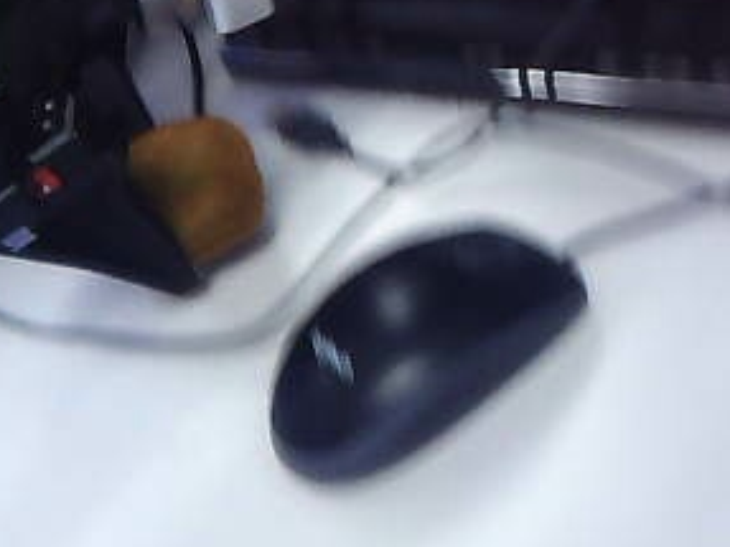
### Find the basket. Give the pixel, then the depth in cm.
I'd need a view that shows the basket, and this one doesn't.

### Where in the image can you see the smooth rounded dark grey-blue mouse?
(431,352)

